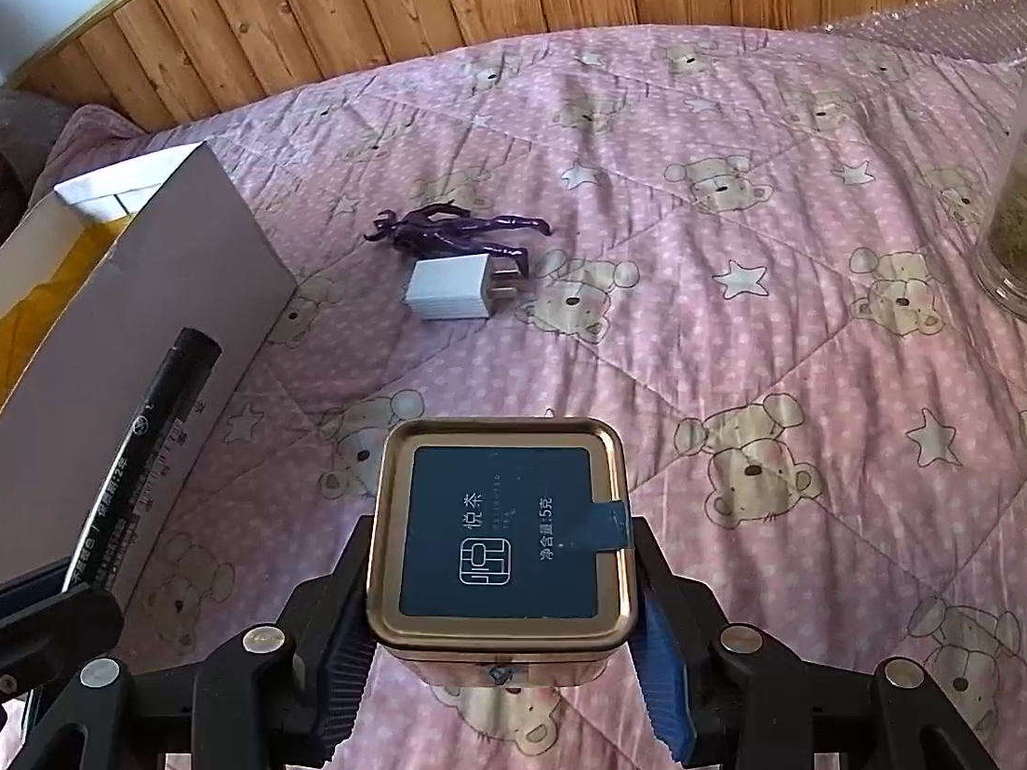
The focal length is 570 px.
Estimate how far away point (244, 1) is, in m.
0.504
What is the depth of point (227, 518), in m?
0.267
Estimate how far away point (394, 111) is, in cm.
47.7
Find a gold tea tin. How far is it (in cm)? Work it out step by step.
Location: (503, 559)
Opposite edges: (370, 551), (633, 551)
Size in the image = 633 - 370 = 263 px
True size ≈ 4.7 cm
Distance from the camera = focal length * true size / size in the image = 570 * 4.7 / 263 = 10.2 cm
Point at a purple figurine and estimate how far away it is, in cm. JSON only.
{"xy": [432, 232], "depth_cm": 33.7}
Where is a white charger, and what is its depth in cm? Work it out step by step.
Location: (457, 286)
Opposite edges: (407, 288), (515, 285)
Size in the image = sqrt((515 - 407)^2 + (288 - 285)^2) = 108 px
True size ≈ 5.8 cm
Distance from the camera = focal length * true size / size in the image = 570 * 5.8 / 108 = 30.6 cm
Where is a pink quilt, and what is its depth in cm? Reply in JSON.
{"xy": [984, 509], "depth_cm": 17.2}
